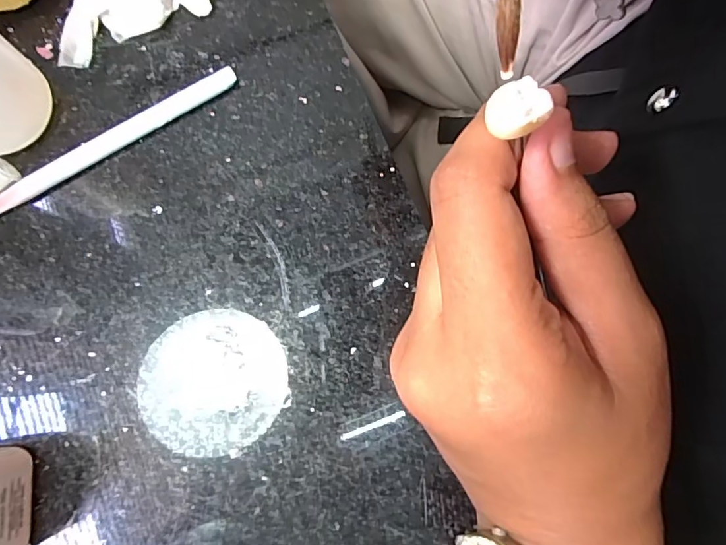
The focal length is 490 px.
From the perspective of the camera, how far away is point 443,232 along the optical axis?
0.338ft

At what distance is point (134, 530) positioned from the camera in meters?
0.18

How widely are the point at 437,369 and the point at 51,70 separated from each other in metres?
0.22

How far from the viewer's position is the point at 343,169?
212mm

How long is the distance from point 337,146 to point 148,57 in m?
0.10

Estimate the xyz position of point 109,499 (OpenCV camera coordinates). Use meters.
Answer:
(-0.098, 0.088, 0.186)

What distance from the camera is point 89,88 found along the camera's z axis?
0.22m

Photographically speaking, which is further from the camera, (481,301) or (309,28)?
(309,28)

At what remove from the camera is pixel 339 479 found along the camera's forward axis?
189mm

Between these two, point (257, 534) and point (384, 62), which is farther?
point (384, 62)

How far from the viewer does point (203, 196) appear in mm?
209

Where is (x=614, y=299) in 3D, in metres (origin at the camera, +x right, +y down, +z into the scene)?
(0.056, 0.006, 0.111)

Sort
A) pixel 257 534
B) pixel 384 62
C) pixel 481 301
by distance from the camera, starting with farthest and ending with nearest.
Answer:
pixel 384 62, pixel 257 534, pixel 481 301

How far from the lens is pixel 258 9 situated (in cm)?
22.5

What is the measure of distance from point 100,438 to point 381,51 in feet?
1.08

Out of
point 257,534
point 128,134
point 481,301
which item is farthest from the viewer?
point 128,134

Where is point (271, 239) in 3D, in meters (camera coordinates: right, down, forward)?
(-0.039, -0.014, 0.206)

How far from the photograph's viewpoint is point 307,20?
22.4 cm

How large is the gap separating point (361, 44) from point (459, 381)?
0.34 metres

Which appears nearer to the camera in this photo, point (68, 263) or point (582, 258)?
point (582, 258)

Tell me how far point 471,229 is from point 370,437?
0.395 feet

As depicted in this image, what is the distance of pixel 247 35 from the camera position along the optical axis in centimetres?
22.2

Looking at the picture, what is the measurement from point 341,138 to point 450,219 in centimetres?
12.5
